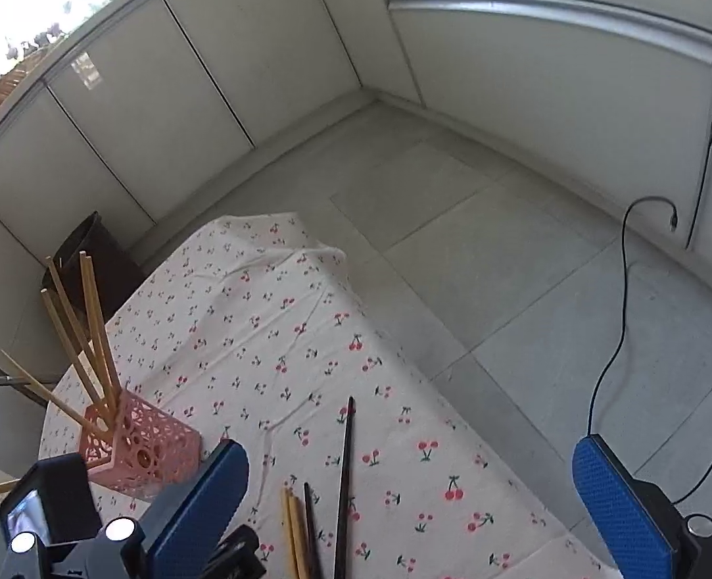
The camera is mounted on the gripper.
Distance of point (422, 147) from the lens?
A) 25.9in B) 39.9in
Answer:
B
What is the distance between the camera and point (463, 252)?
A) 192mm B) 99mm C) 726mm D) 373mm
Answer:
C
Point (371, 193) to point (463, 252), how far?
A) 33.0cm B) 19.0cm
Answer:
A
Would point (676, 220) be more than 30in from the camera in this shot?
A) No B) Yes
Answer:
A
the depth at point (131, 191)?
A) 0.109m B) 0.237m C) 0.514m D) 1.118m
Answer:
D
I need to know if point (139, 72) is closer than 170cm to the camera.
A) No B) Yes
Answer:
B
